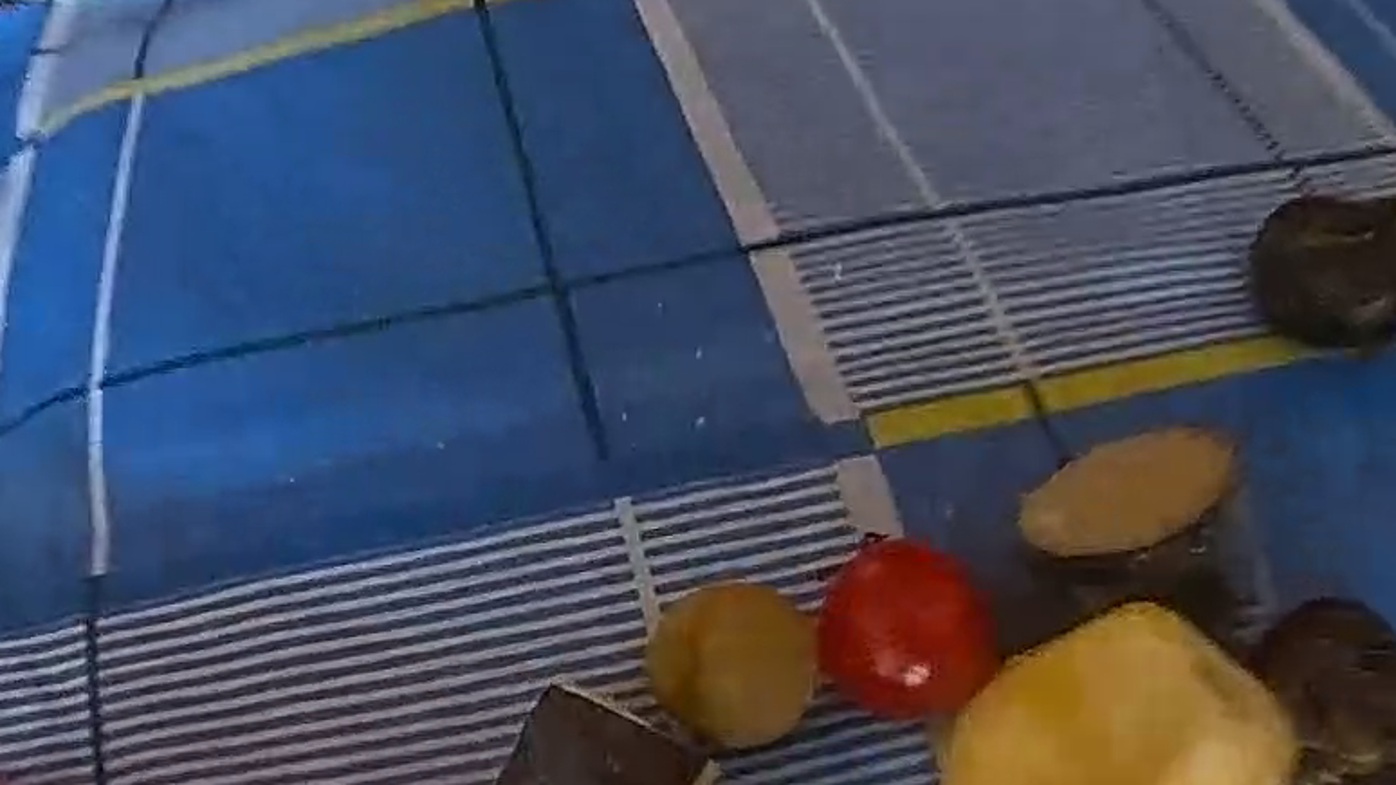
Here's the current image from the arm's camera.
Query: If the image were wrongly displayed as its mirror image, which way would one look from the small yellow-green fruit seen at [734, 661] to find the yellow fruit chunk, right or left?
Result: Left.
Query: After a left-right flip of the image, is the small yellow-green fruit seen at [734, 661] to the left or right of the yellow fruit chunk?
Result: Right.
